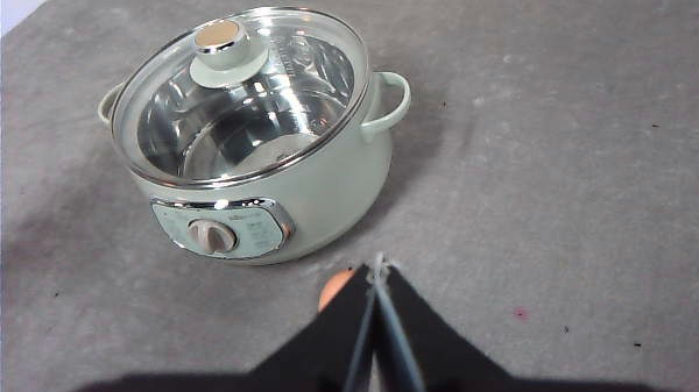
How much does the wrist need to advance for the fingertips to be even with the pot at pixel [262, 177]?
1. 80.6 cm
2. 25.6 cm
3. 14.5 cm
4. 45.4 cm
2
How far apart sideways are the gripper tips and the pot, and in what direction?
1. 9.0 cm to the right
2. 9.0 cm to the left
2
